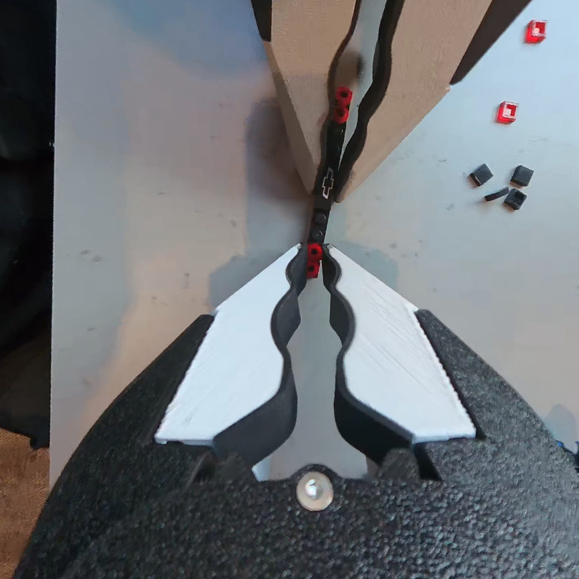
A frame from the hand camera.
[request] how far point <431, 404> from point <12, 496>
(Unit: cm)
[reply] 128.5
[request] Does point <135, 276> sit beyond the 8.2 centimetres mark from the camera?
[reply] Yes.
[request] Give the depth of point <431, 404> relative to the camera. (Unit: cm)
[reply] 6.8
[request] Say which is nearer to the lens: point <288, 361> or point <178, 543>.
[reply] point <178, 543>
